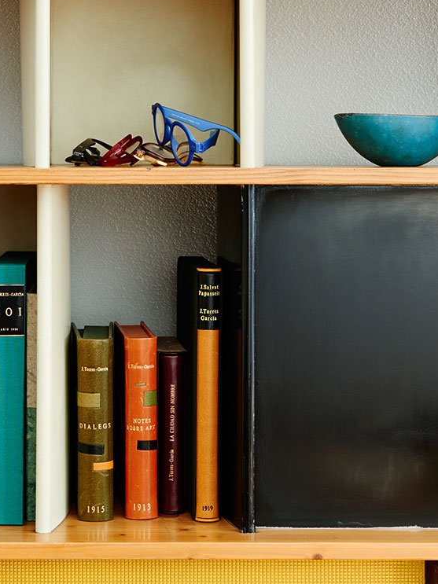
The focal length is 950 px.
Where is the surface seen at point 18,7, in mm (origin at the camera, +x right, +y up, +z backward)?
(-337, 478, -1532)

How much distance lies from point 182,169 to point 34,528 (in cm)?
54

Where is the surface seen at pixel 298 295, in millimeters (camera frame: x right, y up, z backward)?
(107, -3, -1319)

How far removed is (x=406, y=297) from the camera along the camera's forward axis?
134 centimetres

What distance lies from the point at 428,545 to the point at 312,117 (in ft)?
2.30

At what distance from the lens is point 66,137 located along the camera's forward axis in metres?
1.57

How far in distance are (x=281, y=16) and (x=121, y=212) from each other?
0.44 meters

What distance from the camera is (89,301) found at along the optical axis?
163cm

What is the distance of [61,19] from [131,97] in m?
0.18

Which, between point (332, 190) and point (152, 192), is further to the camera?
point (152, 192)

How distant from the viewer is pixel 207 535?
134cm

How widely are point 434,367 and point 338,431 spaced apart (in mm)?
158

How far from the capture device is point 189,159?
1360mm

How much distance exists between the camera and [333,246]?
132 cm

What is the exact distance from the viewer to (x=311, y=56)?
161 centimetres

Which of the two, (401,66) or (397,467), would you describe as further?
(401,66)

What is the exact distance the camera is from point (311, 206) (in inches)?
51.3

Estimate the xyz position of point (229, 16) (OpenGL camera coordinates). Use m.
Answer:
(0.02, 0.46, -1.55)

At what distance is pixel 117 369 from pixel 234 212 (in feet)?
0.93

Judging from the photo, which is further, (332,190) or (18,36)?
(18,36)

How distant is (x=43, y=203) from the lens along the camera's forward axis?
126 centimetres
